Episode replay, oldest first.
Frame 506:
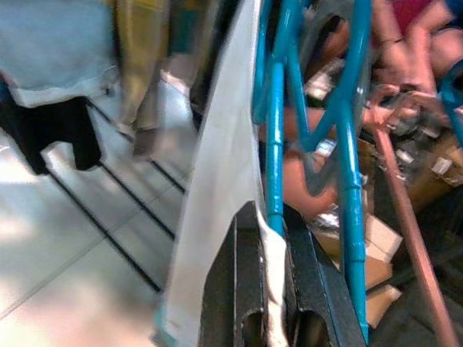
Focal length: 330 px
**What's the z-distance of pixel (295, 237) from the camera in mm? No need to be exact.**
78 mm.

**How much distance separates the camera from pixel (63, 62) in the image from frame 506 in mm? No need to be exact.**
394 mm.

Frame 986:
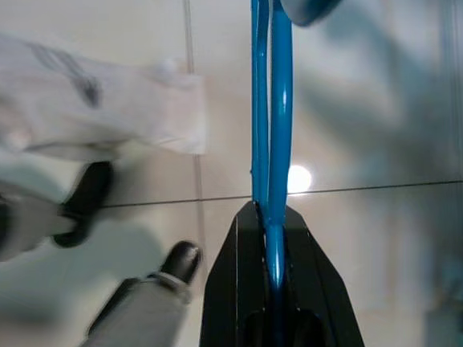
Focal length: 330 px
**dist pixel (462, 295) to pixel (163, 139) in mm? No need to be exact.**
812 mm.

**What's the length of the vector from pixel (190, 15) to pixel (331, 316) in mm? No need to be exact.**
707 mm.

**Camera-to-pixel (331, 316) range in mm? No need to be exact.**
64 mm.

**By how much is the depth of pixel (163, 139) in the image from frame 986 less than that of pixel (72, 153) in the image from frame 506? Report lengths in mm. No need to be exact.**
158 mm.

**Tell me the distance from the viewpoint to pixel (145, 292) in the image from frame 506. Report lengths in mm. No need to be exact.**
887 mm.

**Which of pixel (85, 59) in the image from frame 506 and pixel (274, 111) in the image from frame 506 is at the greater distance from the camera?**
Pixel (85, 59) in the image from frame 506.

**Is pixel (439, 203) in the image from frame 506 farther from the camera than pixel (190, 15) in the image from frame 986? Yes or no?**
Yes.

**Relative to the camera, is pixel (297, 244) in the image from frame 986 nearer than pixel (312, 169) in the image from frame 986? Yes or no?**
Yes.

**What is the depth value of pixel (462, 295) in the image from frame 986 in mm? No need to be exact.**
797 mm.

